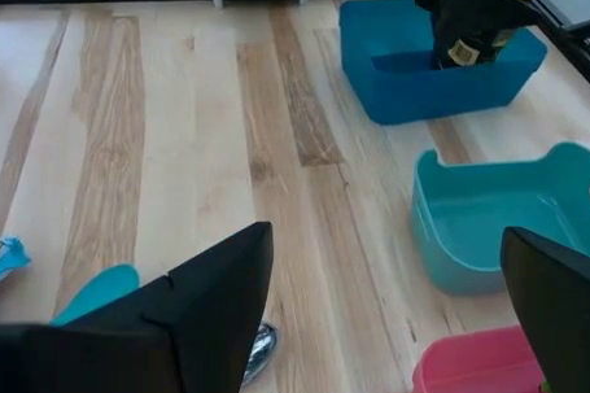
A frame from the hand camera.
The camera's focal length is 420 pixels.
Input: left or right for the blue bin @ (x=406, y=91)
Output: To grasp the blue bin @ (x=406, y=91), the jaws have to slide right.
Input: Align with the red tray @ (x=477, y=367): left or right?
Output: To line up with the red tray @ (x=477, y=367), the gripper must shift right.
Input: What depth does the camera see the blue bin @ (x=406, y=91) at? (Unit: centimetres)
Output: Along the camera's viewing axis, the blue bin @ (x=406, y=91) is 37.0 cm out.
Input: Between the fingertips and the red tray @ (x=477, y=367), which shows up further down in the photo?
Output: The red tray @ (x=477, y=367) is further down in the photo.
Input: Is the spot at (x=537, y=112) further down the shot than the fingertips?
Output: No.
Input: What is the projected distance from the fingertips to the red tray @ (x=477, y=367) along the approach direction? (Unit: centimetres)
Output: The red tray @ (x=477, y=367) lies ahead of the gripper tips, along the gripper axis, by 10.5 cm.
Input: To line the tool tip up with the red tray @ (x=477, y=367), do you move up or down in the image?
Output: Going by the hand-eye camera, the hand must shift toward the red tray @ (x=477, y=367) down.
